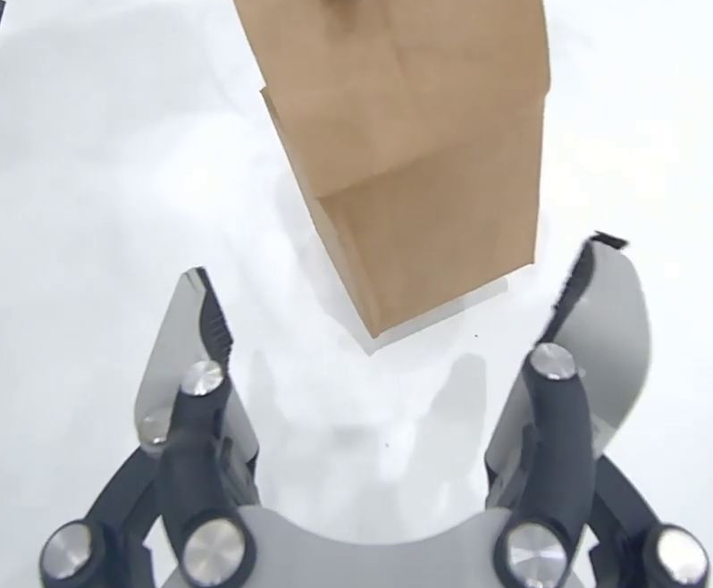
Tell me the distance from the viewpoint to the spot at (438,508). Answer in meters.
0.199 meters or so.

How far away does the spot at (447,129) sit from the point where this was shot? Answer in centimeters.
That's 12.7 centimeters.

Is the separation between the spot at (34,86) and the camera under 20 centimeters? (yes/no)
no

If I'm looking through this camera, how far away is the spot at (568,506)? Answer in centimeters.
It's roughly 6.4 centimeters from the lens.

